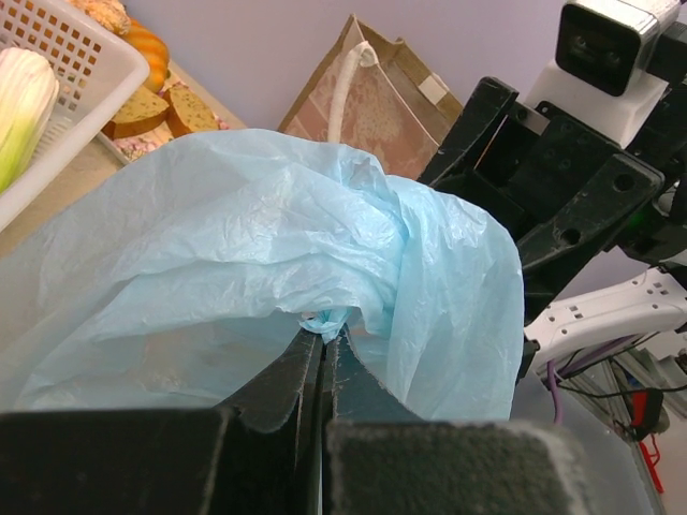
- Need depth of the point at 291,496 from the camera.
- 6.0 cm.
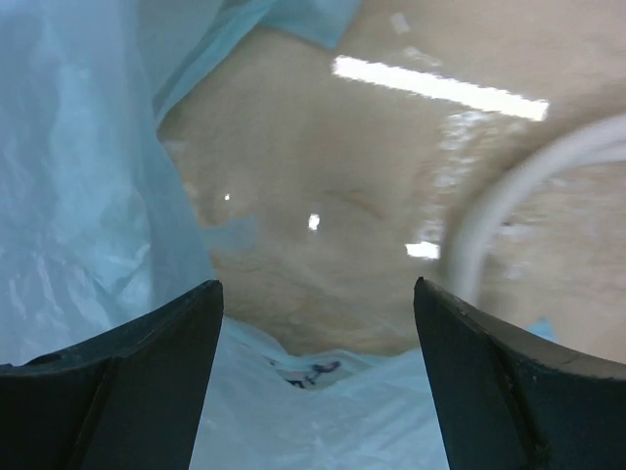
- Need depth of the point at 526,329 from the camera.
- 22.0 cm.
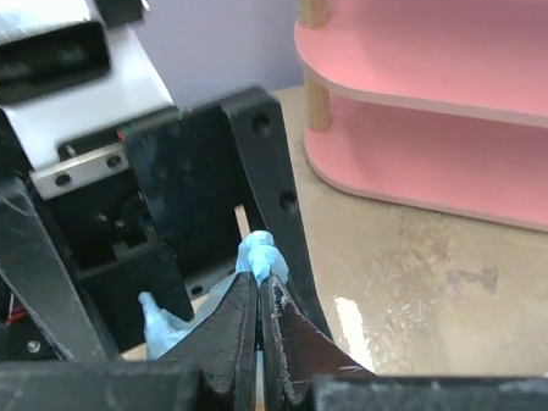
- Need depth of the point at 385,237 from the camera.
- 57.8 cm.
